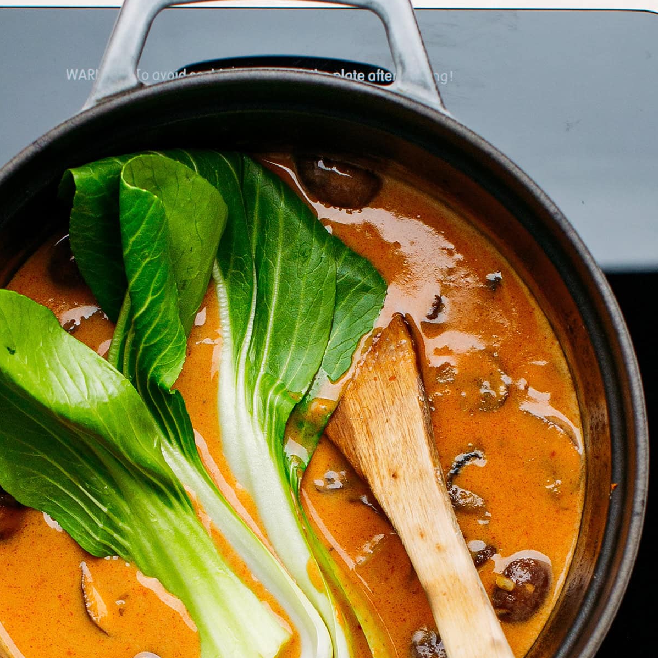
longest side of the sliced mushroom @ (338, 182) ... 3.0 centimeters
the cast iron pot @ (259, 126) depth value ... 43.6 centimeters
